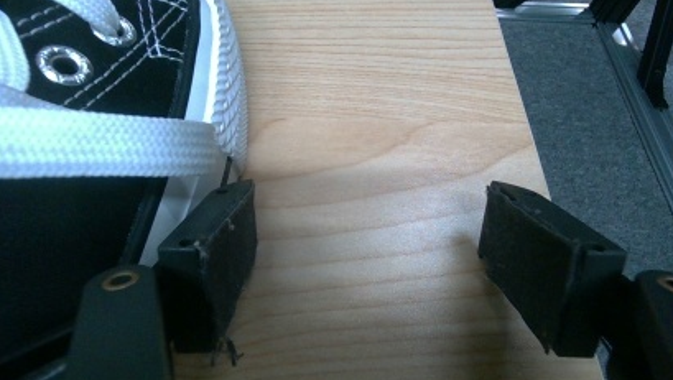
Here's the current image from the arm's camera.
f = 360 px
Q: What depth does the camera see the black-and-white sneaker @ x=84, y=117 at (centimetres)?
A: I'd estimate 6.3 centimetres.
Q: What depth does the camera see pixel x=346, y=239 at (centimetres)?
A: I'd estimate 11.0 centimetres.
Q: What depth does the camera see pixel x=364, y=130 at (centimetres)?
A: I'd estimate 12.9 centimetres.
Q: What depth does the camera see pixel x=463, y=175 at (centimetres)?
A: I'd estimate 12.1 centimetres.
Q: What depth does the camera see pixel x=43, y=193 at (centimetres)?
A: I'd estimate 6.9 centimetres.
Q: What depth does the camera see pixel x=621, y=185 at (centimetres)?
A: I'd estimate 79.5 centimetres.
